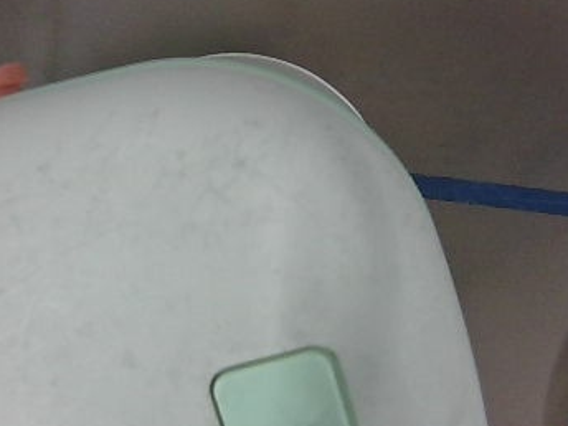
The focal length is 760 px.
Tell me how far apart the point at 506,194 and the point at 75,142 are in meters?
0.224

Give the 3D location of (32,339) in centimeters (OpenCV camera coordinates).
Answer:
(-4.9, 2.5, 14.7)

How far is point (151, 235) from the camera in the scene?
5.61 inches

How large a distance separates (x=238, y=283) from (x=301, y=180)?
2.3 centimetres

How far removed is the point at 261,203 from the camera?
0.142m

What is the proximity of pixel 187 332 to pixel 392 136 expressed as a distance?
19.4 cm

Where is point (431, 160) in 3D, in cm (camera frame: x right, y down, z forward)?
(6.2, -2.2, 32.2)

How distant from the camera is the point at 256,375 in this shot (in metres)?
0.147

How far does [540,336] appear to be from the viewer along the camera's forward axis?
0.338m

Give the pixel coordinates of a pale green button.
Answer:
[268,423]

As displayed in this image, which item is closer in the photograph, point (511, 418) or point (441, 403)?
point (441, 403)

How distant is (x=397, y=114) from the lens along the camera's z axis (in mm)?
318

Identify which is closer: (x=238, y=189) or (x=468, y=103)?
(x=238, y=189)

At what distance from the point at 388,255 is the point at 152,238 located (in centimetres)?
4.5

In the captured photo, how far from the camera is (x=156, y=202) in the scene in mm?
142

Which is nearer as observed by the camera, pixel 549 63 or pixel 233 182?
pixel 233 182

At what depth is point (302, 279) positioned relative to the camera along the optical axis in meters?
0.144

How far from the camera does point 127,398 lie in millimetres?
149
